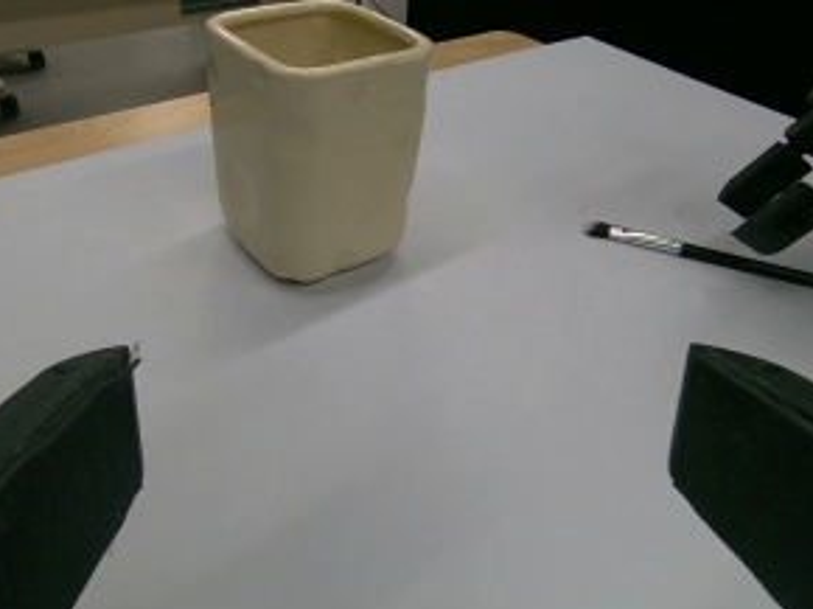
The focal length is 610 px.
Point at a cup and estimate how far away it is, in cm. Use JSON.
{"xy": [318, 138], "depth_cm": 24.4}
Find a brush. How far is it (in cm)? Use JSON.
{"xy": [730, 262], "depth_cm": 34.1}
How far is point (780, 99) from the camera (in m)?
1.06
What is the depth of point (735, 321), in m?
0.31
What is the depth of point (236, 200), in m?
0.30
